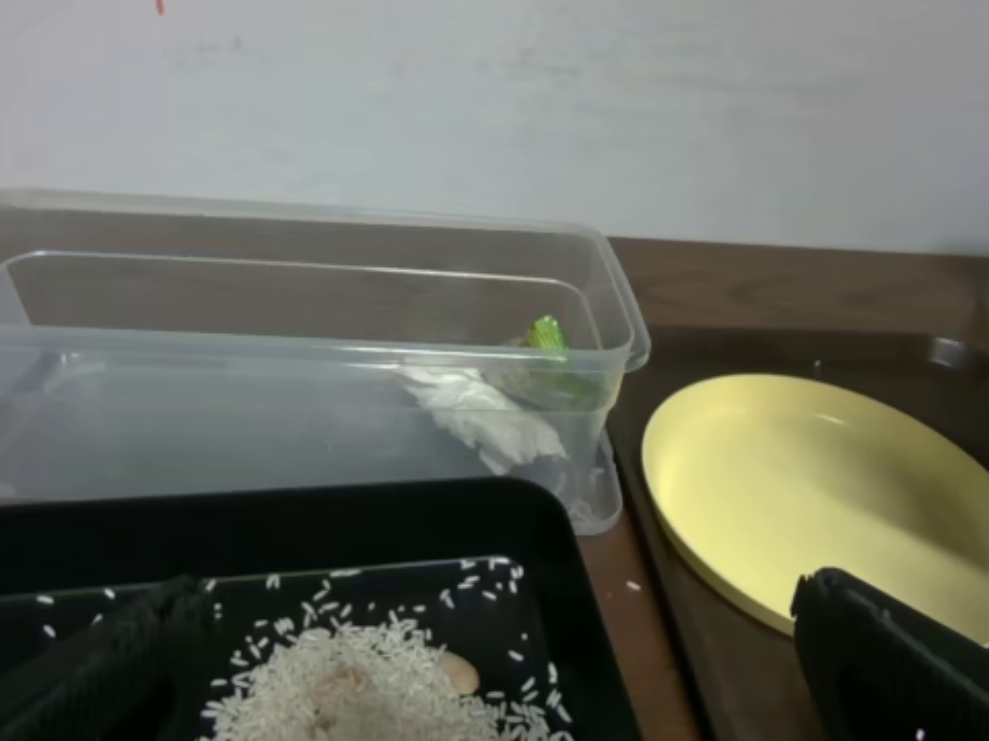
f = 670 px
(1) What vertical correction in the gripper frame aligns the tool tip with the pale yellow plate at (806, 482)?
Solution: down 13.5 centimeters
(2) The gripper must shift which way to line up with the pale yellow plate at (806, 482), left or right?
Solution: right
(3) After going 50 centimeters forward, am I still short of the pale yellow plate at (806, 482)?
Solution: no
